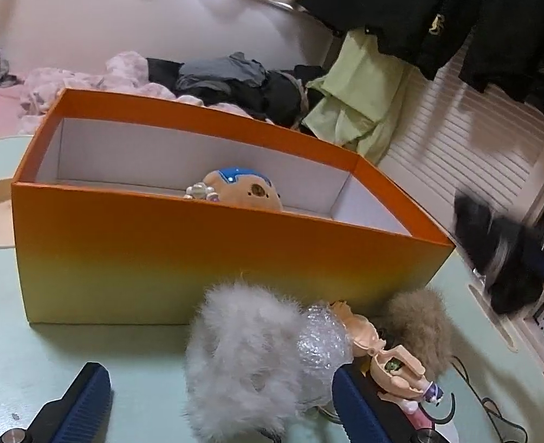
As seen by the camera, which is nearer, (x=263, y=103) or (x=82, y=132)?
(x=82, y=132)

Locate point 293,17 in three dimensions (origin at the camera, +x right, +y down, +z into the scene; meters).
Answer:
(0.129, -0.924, 1.310)

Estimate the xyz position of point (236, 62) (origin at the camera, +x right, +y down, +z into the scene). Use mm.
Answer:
(-112, -606, 1161)

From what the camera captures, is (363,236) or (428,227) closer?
(363,236)

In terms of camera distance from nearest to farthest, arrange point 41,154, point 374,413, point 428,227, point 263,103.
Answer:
point 374,413 → point 41,154 → point 428,227 → point 263,103

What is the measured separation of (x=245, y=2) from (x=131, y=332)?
1.455 meters

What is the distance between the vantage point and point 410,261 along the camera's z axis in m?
0.176

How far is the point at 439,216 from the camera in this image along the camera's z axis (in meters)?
0.948

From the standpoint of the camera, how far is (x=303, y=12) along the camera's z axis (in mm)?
1276

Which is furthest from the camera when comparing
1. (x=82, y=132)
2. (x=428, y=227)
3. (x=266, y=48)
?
(x=266, y=48)

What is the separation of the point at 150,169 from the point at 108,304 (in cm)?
12.5

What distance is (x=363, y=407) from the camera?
8.3 cm

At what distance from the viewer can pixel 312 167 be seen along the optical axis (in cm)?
27.5

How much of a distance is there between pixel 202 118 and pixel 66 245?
14.6 cm

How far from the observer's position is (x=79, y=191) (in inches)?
3.42

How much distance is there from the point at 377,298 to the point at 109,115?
0.199m

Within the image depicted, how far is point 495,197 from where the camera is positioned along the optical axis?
0.784 metres

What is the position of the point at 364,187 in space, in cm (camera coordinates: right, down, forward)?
(8.1, -3.1, 28.2)

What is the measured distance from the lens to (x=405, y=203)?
24.5 cm

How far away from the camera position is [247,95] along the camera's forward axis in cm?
108.0

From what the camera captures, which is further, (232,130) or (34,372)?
(232,130)

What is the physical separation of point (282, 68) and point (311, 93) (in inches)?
11.07

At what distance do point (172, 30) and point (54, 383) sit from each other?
54.73 inches
